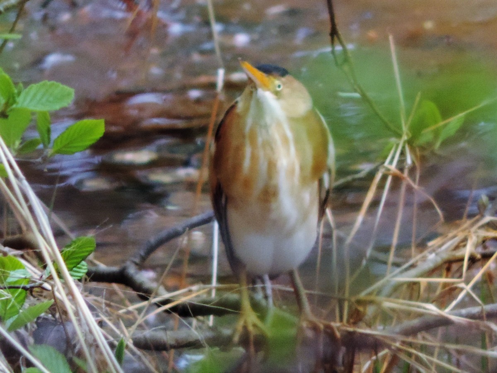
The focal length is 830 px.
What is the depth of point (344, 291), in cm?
47.8
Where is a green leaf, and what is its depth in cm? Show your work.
Location: (45, 96)
Opposite edges: (17, 99), (73, 93)
Size in the image = sqrt((73 - 17)^2 + (99 - 93)^2) = 56 px
True size ≈ 3.3 cm
Depth = focal length * true size / size in the image = 830 * 3.3 / 56 = 48.9 cm
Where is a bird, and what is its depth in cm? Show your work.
Location: (270, 181)
Opposite edges: (252, 342), (276, 66)
Size in the image = sqrt((276 - 252)^2 + (342 - 66)^2) = 277 px
True size ≈ 19.4 cm
Depth = focal length * true size / size in the image = 830 * 19.4 / 277 = 58.1 cm
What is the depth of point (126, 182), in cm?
77.0
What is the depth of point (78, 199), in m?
0.703
